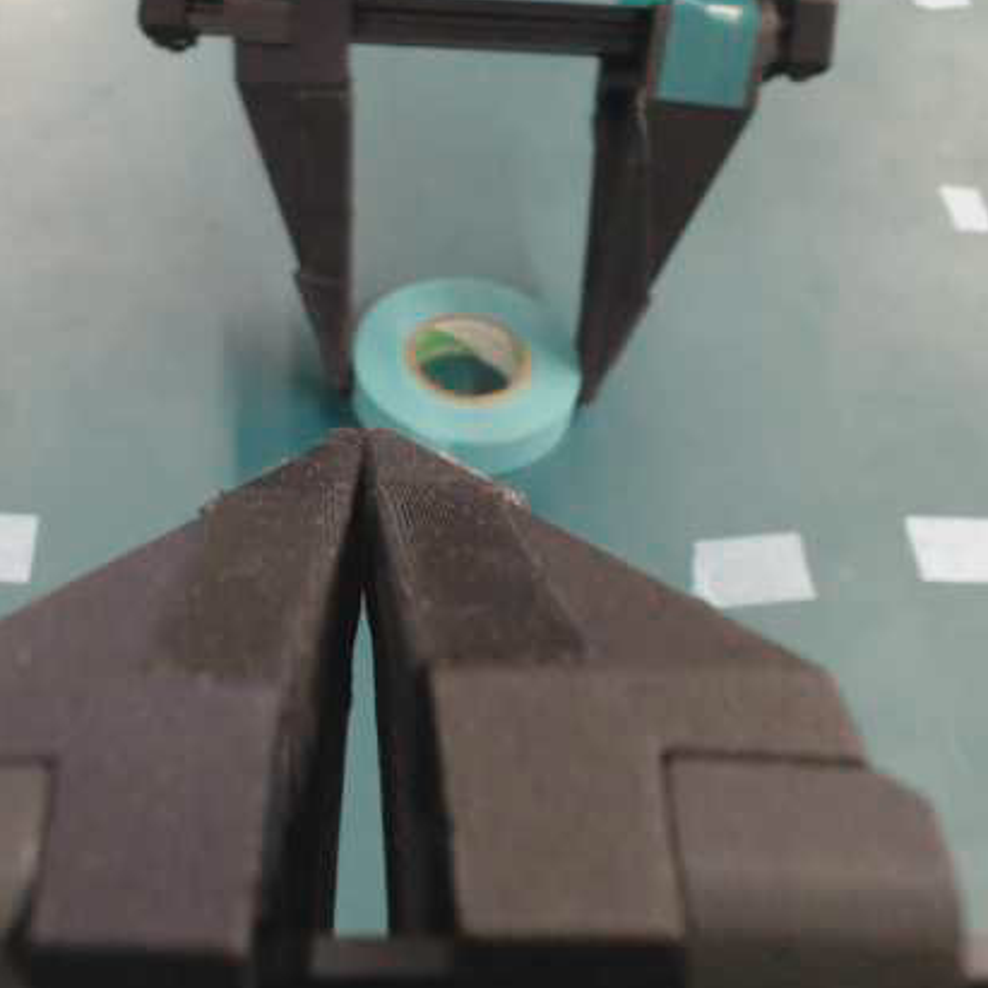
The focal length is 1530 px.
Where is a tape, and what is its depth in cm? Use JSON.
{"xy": [465, 366], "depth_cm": 36.8}
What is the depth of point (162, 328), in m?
0.376
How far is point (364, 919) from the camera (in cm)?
27.5
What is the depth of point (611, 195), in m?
0.324
